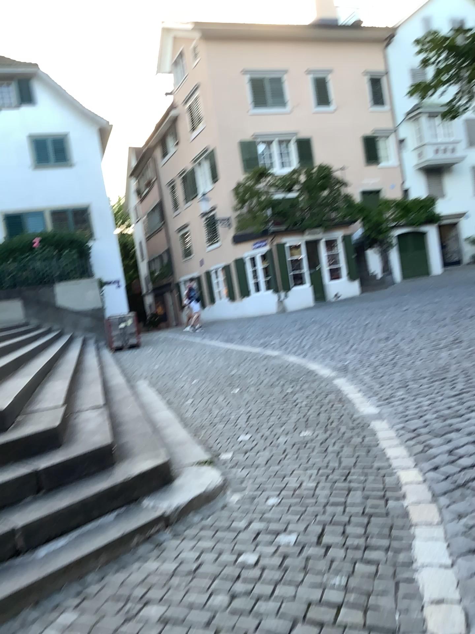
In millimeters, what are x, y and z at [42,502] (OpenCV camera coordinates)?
(-1061, 1051, 2891)

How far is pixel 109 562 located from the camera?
2604 millimetres

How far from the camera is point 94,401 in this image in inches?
190

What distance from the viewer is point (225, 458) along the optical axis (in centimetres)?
395

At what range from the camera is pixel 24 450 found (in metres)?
3.36

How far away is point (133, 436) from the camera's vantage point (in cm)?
419

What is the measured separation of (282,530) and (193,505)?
2.05ft

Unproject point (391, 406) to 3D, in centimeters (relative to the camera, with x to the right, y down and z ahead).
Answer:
(138, 86, 472)

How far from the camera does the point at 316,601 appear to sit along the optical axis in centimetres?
209

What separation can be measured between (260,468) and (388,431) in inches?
43.9

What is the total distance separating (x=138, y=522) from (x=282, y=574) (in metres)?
0.89

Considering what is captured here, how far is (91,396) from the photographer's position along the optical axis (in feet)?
16.3

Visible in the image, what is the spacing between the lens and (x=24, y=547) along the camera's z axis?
8.65 ft

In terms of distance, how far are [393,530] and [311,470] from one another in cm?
94

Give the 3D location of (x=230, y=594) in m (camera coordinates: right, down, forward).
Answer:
(-0.03, 1.19, 2.21)

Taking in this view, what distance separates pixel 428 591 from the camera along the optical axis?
6.82 ft
